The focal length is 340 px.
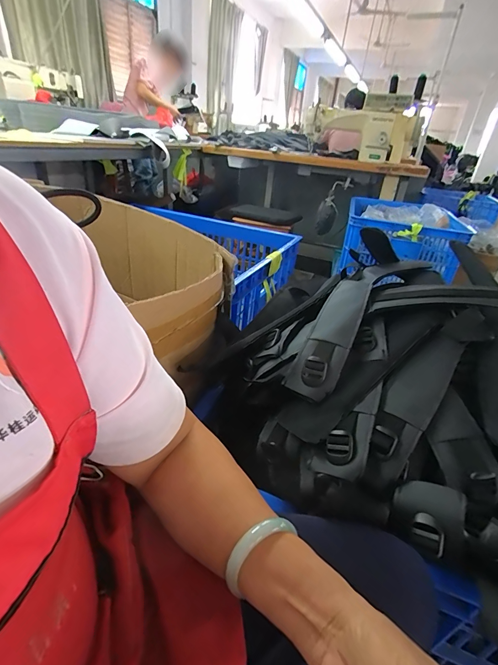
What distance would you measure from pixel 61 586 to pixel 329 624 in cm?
19.2

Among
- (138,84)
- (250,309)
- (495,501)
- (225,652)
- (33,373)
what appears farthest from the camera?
(138,84)

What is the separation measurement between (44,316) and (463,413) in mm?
475

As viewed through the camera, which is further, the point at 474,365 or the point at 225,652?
the point at 474,365

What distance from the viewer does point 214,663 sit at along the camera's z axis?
0.873 feet

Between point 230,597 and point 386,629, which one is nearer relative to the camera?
point 386,629

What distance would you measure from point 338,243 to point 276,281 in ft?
3.051

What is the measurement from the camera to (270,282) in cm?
111.9

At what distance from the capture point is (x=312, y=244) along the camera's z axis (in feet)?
6.986

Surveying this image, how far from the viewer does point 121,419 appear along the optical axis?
274 mm

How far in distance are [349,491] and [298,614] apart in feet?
0.490

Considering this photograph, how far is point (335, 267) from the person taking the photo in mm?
2054

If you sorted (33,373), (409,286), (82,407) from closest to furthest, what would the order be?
1. (33,373)
2. (82,407)
3. (409,286)

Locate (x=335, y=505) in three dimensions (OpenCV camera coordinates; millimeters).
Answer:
(97, 194, 380)

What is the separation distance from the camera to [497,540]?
339 mm

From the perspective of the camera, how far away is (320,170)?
5.649 feet

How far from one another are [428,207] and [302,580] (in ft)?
4.319

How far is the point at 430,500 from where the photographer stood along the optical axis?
0.362 metres

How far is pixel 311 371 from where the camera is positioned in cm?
45.8

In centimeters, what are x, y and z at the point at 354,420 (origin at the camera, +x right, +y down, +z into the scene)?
(13.4, 11.1, 42.9)

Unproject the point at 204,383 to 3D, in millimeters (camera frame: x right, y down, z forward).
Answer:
(-73, 83, 555)

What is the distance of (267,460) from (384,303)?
0.307 m

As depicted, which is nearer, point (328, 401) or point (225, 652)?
point (225, 652)
